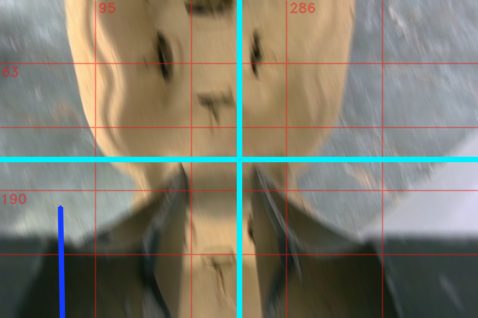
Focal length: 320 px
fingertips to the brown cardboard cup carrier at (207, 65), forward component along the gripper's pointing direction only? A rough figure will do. ~52 millimetres
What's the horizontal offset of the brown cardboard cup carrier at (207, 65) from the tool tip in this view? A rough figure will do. Left by 7 millimetres
